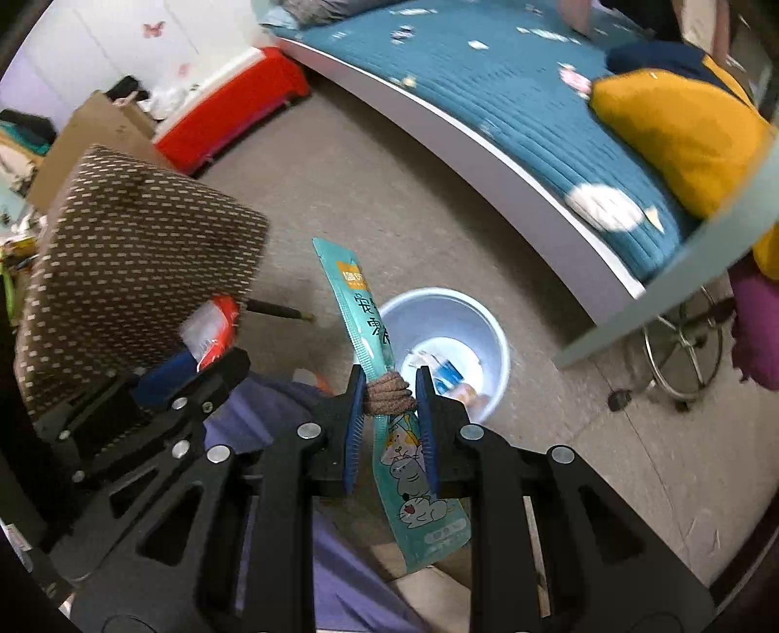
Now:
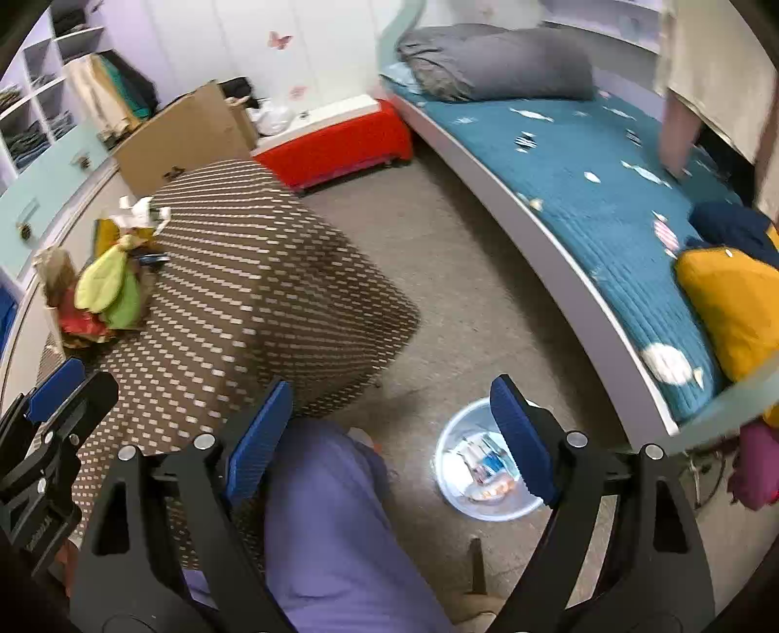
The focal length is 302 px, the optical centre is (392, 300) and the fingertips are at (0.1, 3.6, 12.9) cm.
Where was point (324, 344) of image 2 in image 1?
[143, 275]
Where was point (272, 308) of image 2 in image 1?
[70, 252]
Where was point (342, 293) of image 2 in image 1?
[162, 222]
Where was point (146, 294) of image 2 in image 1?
[22, 291]
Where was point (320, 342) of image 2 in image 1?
[135, 273]
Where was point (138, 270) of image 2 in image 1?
[14, 274]
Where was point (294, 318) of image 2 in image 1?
[96, 255]
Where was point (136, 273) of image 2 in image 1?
[12, 278]
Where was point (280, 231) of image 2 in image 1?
[79, 186]
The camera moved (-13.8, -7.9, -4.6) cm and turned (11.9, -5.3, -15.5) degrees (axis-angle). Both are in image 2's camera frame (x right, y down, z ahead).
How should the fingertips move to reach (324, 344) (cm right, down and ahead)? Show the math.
Match in image 1: (143, 275)
Lens distortion: too large to triangulate
Estimated depth ≈ 28.8 cm
Right of the camera ≈ -6.6 cm
Down from the camera ≈ 4.4 cm
Offset = (right, down, depth) - fingertips = (-6.6, 4.4, 28.8) - (0.1, 3.6, 12.9) = (-6.7, 0.8, 15.9) cm
Would closing now pinch that exact spot? no
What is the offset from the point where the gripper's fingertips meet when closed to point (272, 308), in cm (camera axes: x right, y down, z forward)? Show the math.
Match in image 1: (70, 252)
Lens distortion: too large to triangulate
Estimated depth ≈ 20.7 cm
Right of the camera ≈ -8.7 cm
Down from the camera ≈ 0.6 cm
Offset = (right, down, depth) - fingertips = (-8.7, 0.6, 20.7) - (0.1, 3.6, 12.9) = (-8.8, -3.0, 7.8) cm
Would closing now pinch that exact spot? no
